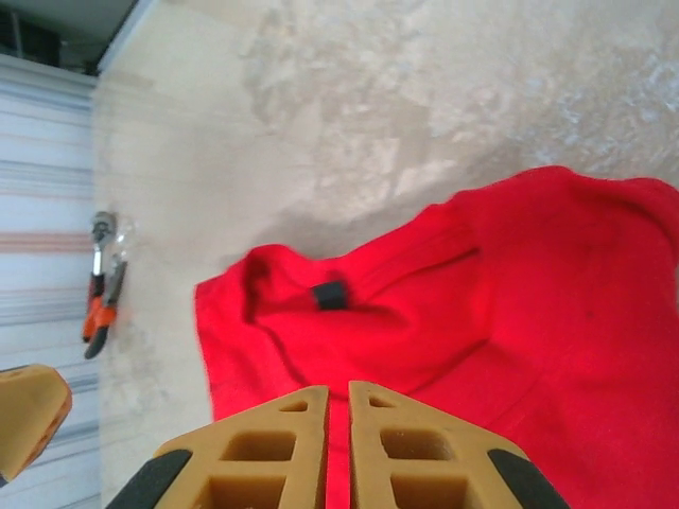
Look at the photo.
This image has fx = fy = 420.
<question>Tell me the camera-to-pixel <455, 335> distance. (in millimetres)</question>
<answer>That's 137 millimetres.</answer>
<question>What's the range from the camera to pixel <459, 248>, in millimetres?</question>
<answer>Close to 137 millimetres.</answer>
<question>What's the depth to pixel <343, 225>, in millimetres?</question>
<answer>About 222 millimetres.</answer>
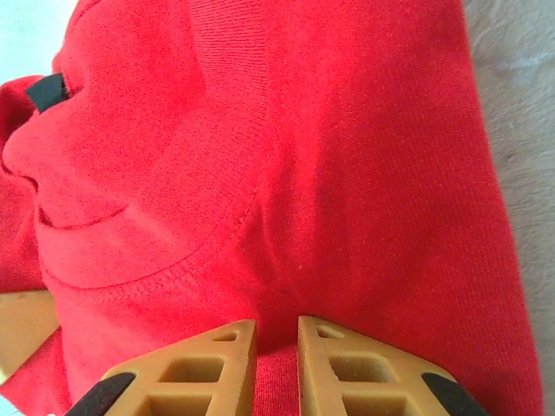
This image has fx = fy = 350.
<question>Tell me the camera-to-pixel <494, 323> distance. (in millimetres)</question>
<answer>That's 63 millimetres.</answer>
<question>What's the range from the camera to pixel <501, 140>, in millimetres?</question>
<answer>Close to 64 millimetres.</answer>
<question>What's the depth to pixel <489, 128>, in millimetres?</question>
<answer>About 65 millimetres.</answer>
